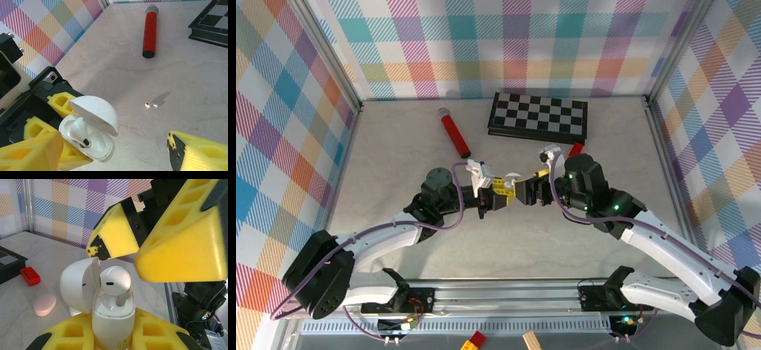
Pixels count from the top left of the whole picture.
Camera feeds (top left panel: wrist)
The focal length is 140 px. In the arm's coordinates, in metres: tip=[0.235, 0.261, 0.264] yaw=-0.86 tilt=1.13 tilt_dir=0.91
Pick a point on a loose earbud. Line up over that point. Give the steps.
Loose earbud: pixel (151, 104)
Spot straight below the gripper: (117, 140)
Gap right in the picture ≈ 0.002 m
Gap up in the picture ≈ 0.149 m
Picture right, in the arm's axes = (cos(yaw), sin(yaw)) = (cos(-0.86), sin(-0.86)) = (0.652, -0.758)
Picture up, in the arm's axes = (-sin(yaw), cos(yaw)) = (0.758, 0.652)
Move = gap right * picture right + gap up * picture up = 0.002 * (0.652, -0.758) + 0.149 * (0.758, 0.652) = (0.114, 0.096) m
Target = tip + move = (0.235, 0.261) + (0.114, 0.096) = (0.349, 0.357) m
Length of the move = sqrt(0.114^2 + 0.096^2) = 0.149 m
Lined up to begin with (within 0.02 m)? 0.149 >= 0.02, so no
